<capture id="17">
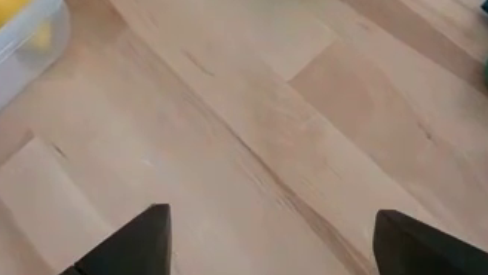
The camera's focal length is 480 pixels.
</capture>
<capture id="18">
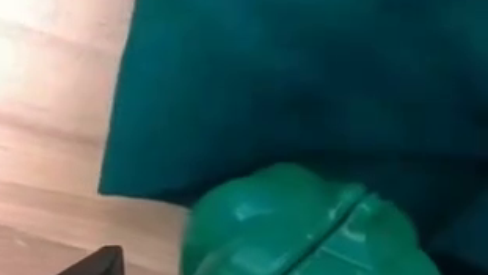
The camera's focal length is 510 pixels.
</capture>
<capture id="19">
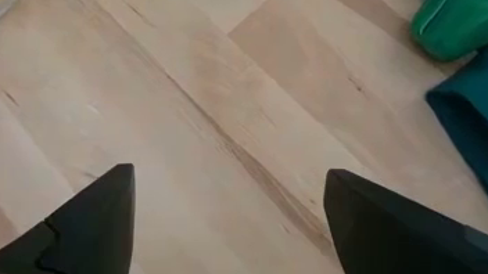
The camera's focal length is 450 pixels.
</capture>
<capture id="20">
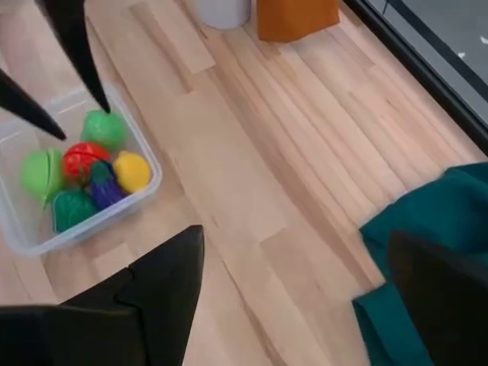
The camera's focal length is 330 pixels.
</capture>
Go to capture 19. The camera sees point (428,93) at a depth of 0.294 metres.
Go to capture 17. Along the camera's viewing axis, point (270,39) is 0.316 metres out.
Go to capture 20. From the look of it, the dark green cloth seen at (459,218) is 0.387 metres from the camera.
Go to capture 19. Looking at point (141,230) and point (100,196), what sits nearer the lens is point (100,196).
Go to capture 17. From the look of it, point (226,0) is 0.328 metres from the camera.
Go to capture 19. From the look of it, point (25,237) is 0.067 metres from the camera.
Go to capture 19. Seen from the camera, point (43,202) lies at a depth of 0.265 metres.
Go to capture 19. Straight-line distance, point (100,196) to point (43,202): 0.206 metres.
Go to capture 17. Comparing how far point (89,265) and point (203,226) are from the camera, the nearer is point (89,265).
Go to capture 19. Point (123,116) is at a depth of 0.281 metres.
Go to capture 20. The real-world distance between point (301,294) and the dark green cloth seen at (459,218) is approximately 0.214 metres.
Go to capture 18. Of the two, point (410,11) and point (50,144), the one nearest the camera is point (410,11).
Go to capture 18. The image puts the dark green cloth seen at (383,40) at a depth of 0.095 metres.
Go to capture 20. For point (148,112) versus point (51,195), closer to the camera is point (51,195).
